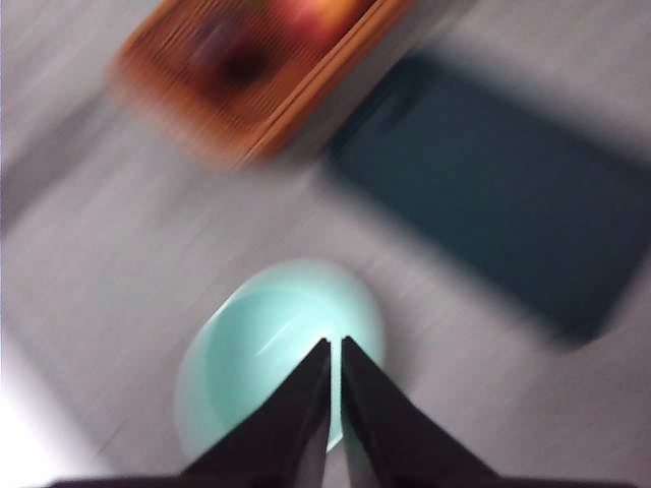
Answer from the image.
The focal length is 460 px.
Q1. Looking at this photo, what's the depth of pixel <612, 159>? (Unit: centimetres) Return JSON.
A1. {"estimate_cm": 36.6}

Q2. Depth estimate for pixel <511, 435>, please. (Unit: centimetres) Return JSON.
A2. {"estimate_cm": 30.6}

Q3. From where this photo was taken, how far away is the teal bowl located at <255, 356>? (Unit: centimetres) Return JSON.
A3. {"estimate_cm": 34.8}

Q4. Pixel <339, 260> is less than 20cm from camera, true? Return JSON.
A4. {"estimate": false}

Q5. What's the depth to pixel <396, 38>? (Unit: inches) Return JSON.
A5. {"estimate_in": 17.8}

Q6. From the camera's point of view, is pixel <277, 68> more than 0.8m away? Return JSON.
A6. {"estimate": false}

